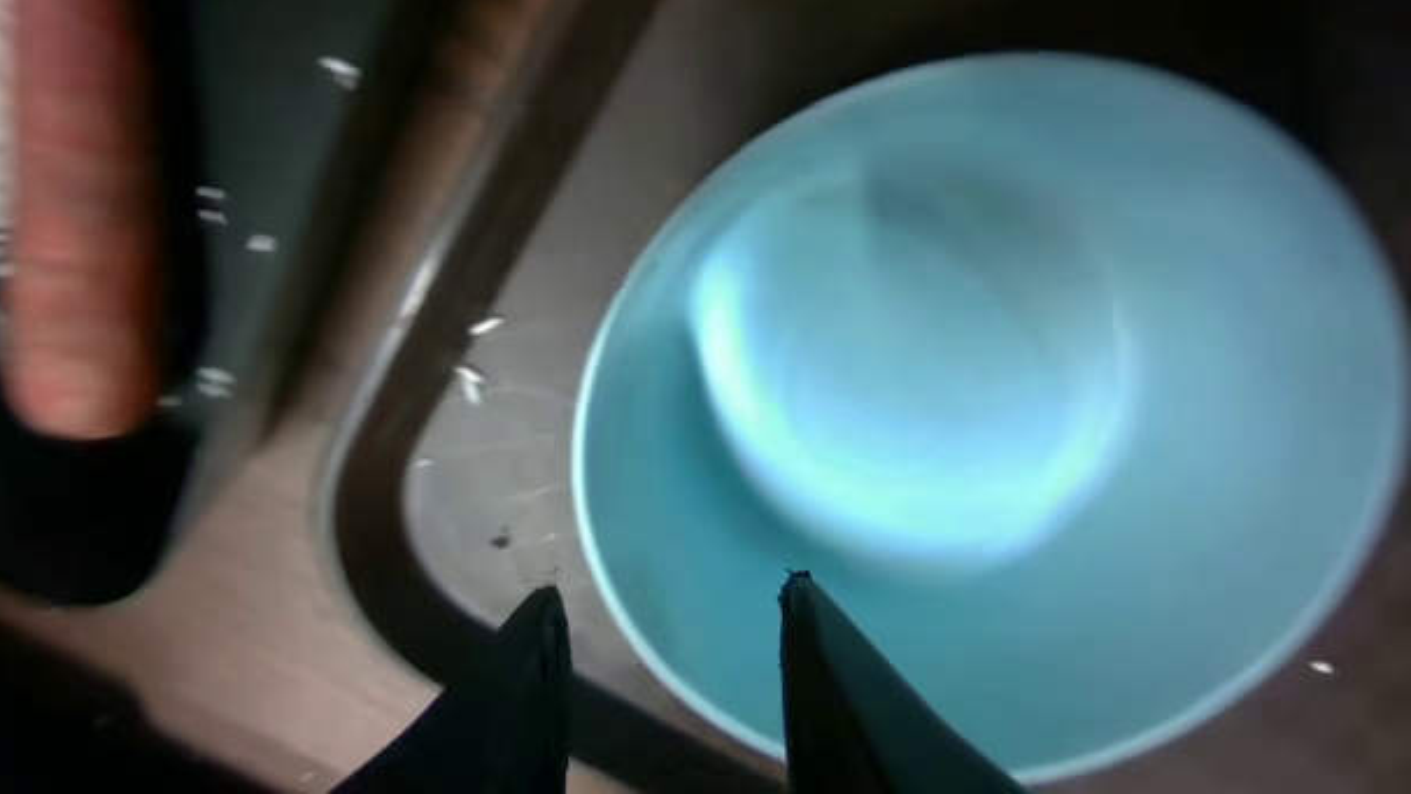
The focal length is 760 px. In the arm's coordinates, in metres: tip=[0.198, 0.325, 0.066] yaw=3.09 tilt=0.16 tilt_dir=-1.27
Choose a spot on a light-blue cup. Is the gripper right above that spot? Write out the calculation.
Light-blue cup: at (995, 383)
Going straight down, the gripper lands at: (676, 464)
Gap right in the picture: about 0.065 m
Gap up in the picture: about 0.015 m
Picture right, in the arm's axes = (cos(yaw), sin(yaw)) = (cos(3.09), sin(3.09)) = (-0.999, 0.052)
Picture up, in the arm's axes = (-sin(yaw), cos(yaw)) = (-0.052, -0.999)
Move = gap right * picture right + gap up * picture up = 0.065 * (-0.999, 0.052) + 0.015 * (-0.052, -0.999) = (-0.066, -0.012) m
Goal = tip + move = (0.198, 0.325) + (-0.066, -0.012) = (0.132, 0.313) m
Length of the move = sqrt((-0.066)^2 + (-0.012)^2) = 0.067 m
Lined up (within 0.02 m)? 0.067 >= 0.02, so no
